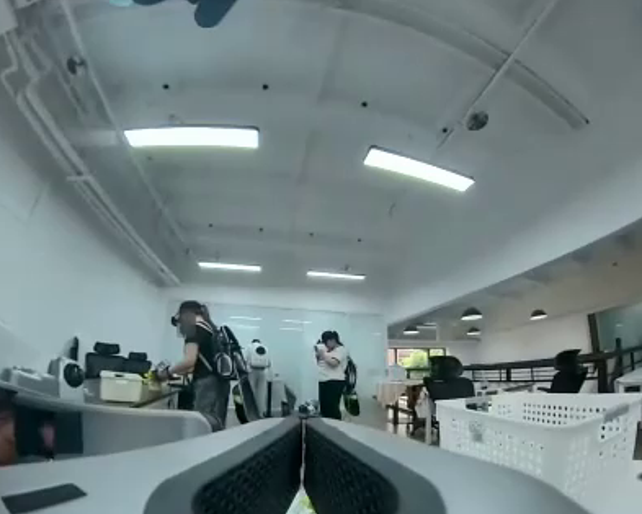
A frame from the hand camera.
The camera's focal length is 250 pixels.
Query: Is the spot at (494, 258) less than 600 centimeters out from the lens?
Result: Yes
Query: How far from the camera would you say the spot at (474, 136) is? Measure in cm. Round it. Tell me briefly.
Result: That's 262 centimeters.
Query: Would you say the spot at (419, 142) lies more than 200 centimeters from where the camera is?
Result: Yes
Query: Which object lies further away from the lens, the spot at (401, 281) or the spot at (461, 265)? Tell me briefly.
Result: The spot at (401, 281) is more distant.
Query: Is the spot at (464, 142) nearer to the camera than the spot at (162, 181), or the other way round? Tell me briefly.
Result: The spot at (464, 142) is nearer the lens.
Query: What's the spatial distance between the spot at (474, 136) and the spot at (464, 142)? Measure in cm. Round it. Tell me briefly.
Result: 14 centimeters or so.
